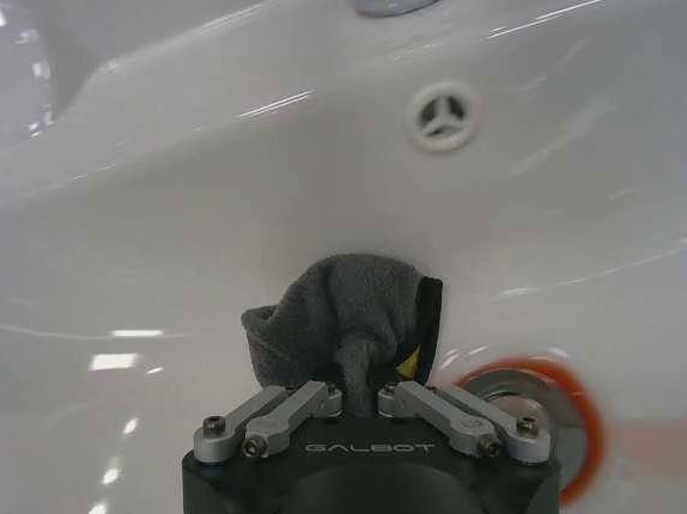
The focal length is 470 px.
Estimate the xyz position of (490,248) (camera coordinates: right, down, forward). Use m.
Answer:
(0.070, -0.004, 0.226)

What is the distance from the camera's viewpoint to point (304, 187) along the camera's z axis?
216 millimetres

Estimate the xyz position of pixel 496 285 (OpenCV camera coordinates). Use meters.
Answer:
(0.076, 0.014, 0.233)

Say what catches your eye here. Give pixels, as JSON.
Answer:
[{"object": "dark grey towel", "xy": [344, 314]}, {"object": "red-ringed drain", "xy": [551, 410]}]

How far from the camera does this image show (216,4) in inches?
9.63

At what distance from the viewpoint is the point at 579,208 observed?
21.3 cm

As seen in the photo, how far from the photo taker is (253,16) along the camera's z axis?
0.241 metres

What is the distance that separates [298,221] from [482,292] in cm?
9.8

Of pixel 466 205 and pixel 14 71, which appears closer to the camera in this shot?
pixel 466 205

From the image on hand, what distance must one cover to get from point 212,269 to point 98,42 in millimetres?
143

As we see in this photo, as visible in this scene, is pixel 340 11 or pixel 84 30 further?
pixel 84 30

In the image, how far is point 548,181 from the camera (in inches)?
8.21

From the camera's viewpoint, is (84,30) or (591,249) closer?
(591,249)

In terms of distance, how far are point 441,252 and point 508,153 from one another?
0.055 metres

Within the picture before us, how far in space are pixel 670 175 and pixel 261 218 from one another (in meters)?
0.182

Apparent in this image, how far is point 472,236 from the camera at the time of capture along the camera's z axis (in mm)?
223

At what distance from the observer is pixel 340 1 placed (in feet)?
0.725

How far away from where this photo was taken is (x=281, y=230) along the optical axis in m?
0.230
